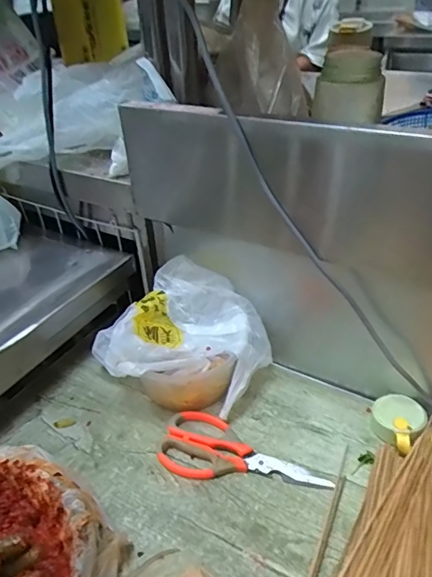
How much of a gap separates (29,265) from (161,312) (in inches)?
9.45

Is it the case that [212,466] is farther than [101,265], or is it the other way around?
[101,265]

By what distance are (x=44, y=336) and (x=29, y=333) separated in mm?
25

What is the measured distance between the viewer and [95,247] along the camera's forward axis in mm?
740

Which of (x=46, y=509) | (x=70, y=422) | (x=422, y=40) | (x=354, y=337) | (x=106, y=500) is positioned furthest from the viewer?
(x=422, y=40)

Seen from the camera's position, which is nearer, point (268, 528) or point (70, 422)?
point (268, 528)

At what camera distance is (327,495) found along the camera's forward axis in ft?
1.633

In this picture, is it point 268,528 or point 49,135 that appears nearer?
point 268,528

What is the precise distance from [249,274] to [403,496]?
347mm

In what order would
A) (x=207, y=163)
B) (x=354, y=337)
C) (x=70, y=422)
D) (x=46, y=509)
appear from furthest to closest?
1. (x=354, y=337)
2. (x=207, y=163)
3. (x=70, y=422)
4. (x=46, y=509)

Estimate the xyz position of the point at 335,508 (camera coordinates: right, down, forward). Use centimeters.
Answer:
(12.9, 23.8, 48.5)

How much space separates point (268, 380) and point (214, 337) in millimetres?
99

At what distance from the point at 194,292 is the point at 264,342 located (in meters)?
0.128

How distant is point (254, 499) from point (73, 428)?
0.825ft

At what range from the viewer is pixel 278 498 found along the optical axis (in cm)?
49.9

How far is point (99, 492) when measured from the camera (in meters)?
0.510

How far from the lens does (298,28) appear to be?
142.3 cm

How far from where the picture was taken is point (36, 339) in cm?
58.6

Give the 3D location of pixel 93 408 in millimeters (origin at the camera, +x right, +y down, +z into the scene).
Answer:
(-168, 163, 613)

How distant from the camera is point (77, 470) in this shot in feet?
1.769

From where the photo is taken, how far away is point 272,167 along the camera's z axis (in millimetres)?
480

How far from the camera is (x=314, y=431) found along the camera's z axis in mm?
567

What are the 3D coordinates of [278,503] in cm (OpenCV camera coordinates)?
(6.9, 23.6, 49.4)
